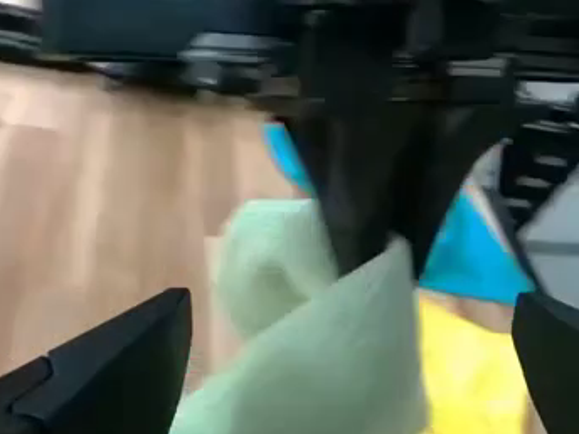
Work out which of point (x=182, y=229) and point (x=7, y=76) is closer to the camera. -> point (x=182, y=229)
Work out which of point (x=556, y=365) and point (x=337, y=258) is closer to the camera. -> point (x=556, y=365)
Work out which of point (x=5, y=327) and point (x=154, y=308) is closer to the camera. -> point (x=154, y=308)
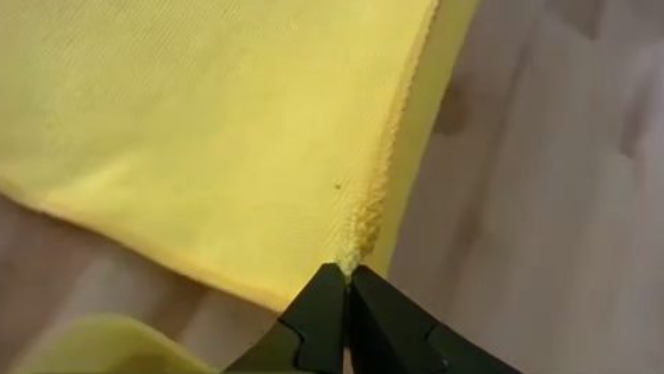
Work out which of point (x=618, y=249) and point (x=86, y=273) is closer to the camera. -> point (x=86, y=273)
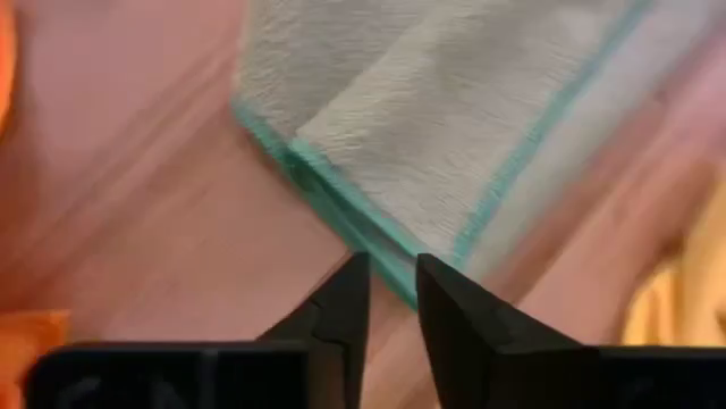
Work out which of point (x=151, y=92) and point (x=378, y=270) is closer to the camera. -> point (x=151, y=92)
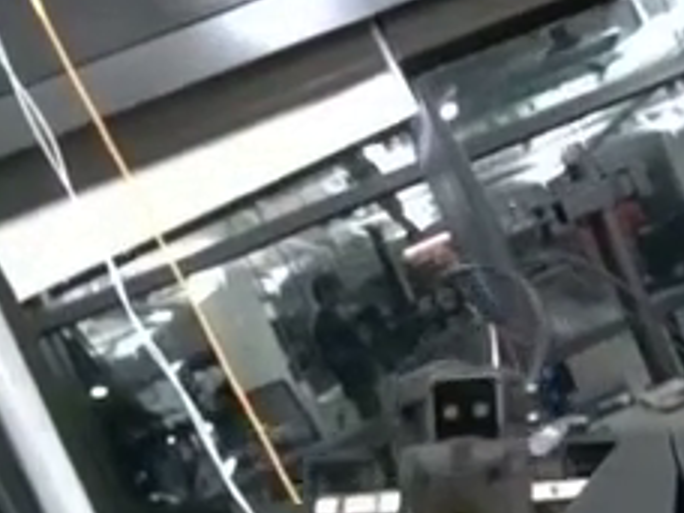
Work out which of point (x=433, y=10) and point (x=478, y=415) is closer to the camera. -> point (x=478, y=415)
